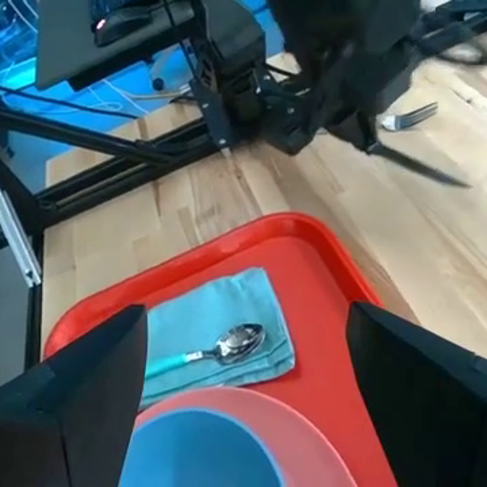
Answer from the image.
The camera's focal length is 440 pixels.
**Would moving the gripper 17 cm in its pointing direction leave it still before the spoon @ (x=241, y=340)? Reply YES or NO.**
YES

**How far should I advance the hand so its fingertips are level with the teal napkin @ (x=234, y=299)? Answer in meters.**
About 0.327 m, forward only.

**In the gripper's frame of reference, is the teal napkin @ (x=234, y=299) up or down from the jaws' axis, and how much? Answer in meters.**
Move the gripper 0.166 m down.

